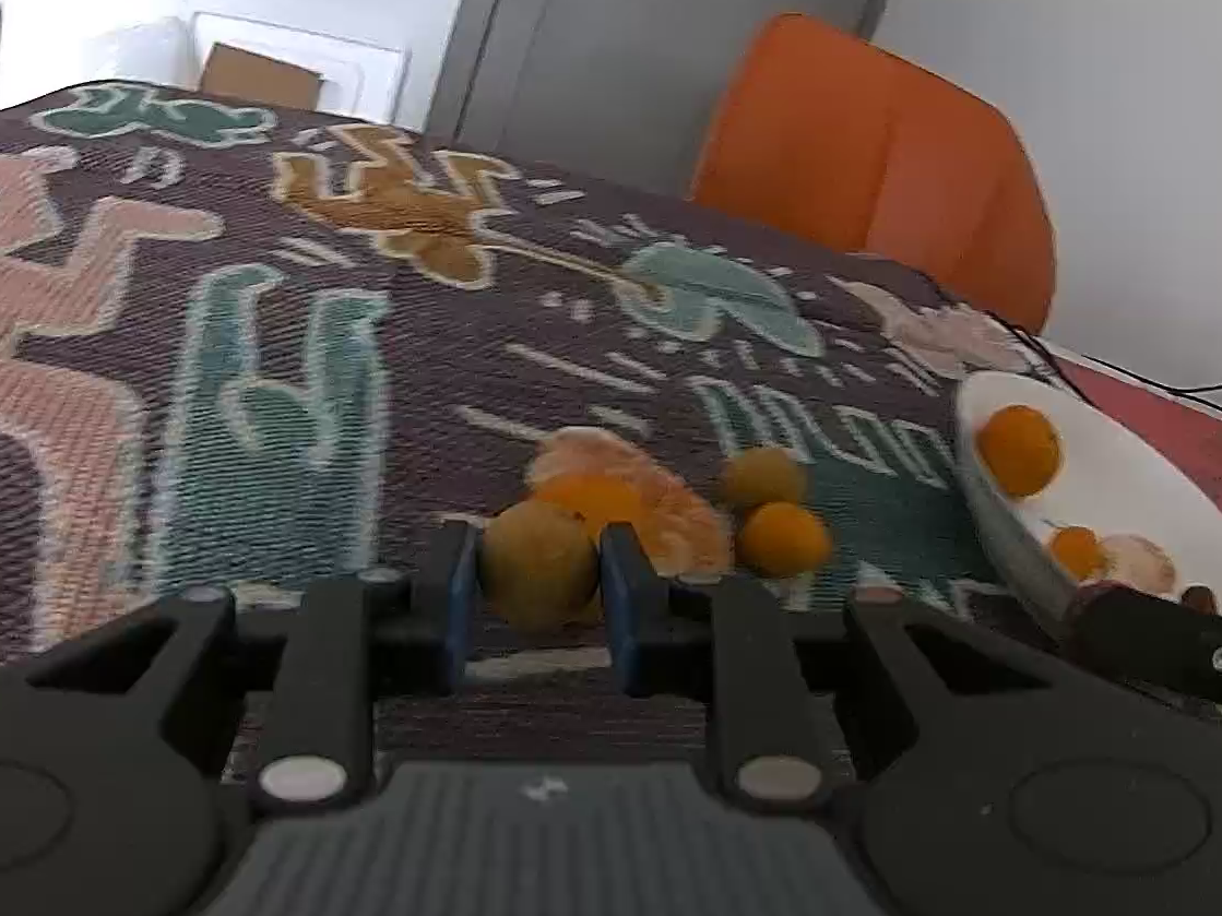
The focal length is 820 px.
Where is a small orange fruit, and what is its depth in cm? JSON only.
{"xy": [785, 543], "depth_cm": 23.6}
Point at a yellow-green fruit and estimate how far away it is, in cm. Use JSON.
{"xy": [756, 478], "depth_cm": 25.5}
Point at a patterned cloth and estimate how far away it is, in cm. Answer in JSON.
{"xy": [118, 345], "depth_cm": 23.2}
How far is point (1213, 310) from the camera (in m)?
0.78
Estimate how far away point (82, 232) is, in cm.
28.5
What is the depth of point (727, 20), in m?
1.63
